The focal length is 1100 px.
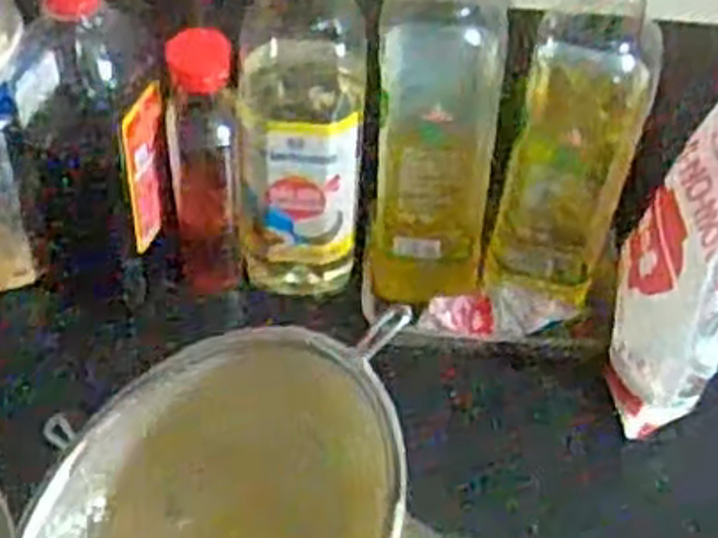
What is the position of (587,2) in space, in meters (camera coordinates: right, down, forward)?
(0.121, -0.141, 0.575)

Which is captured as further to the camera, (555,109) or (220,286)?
(220,286)

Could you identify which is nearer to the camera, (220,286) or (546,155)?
(546,155)

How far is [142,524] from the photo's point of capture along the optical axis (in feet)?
1.45

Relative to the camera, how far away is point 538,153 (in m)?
0.66

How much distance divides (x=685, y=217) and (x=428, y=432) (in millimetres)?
214

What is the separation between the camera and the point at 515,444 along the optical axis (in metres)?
0.71

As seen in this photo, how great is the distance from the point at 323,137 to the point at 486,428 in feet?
0.72

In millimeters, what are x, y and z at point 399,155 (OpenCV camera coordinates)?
(25, -70, 676)

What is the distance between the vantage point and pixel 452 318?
0.71 meters

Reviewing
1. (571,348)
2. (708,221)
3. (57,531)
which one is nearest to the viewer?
(57,531)

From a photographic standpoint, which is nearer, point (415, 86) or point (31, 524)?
point (31, 524)

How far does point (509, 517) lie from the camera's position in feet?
2.33

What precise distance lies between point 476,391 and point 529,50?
223 millimetres

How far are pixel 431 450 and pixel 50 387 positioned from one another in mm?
259

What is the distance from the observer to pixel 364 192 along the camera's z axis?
2.291ft

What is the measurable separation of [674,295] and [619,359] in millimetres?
59

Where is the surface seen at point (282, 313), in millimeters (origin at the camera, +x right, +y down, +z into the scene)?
(-51, 30, 746)

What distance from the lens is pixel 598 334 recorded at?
0.70 metres

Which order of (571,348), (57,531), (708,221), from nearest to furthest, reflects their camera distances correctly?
(57,531), (708,221), (571,348)

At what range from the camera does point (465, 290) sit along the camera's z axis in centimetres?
70.9

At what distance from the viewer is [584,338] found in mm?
707

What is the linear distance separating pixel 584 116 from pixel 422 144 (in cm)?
9.8
